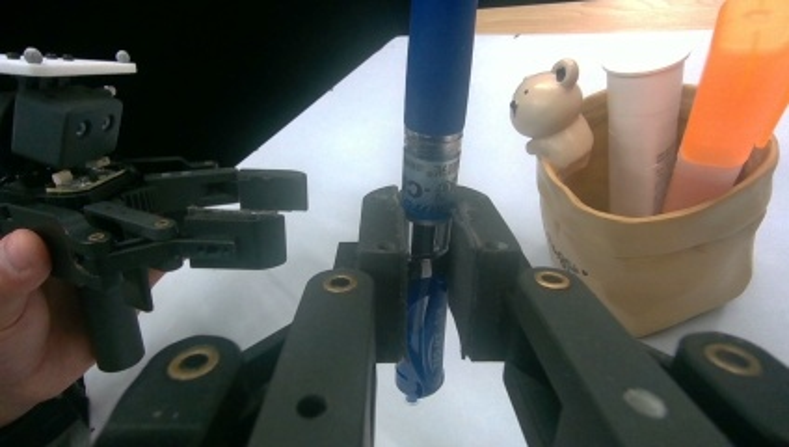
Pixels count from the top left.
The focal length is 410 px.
Want the orange highlighter near (737, 108) farther from the image centre? Push it from which side, right or left?
left
Which side edge of the image is the little bear near (546, 116) not nearer to than the orange highlighter near (737, 108), right or left?
right
If a robot cleared objects in order of distance from the camera, nearest first, would the blue pen near (441, 125) be cleared before the little bear near (546, 116)?
yes
A time-of-flight sensor at the camera times light round trips. Which gives the shorter round trip: the blue pen near (441, 125) or the little bear near (546, 116)?
the blue pen
